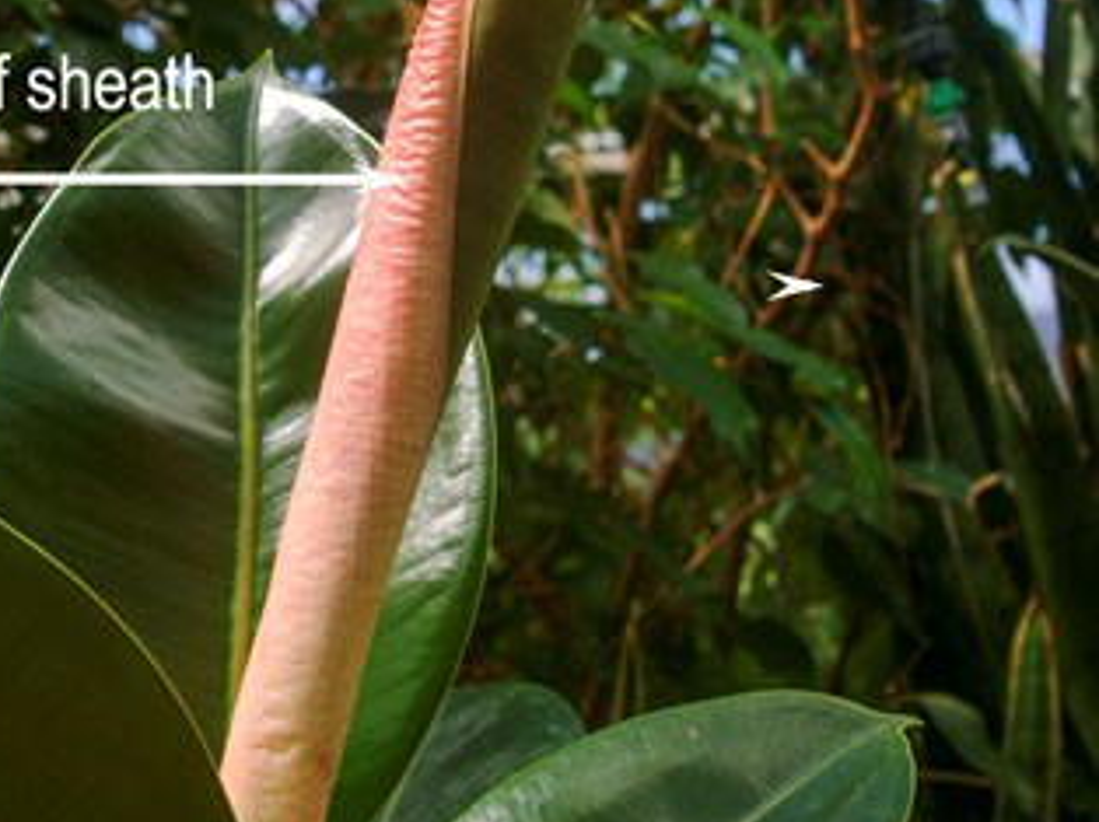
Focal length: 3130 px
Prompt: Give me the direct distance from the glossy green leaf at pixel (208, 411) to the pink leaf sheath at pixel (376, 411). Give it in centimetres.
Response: 6.1

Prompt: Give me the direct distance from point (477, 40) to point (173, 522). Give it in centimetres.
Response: 8.9

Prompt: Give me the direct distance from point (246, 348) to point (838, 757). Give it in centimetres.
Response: 9.9

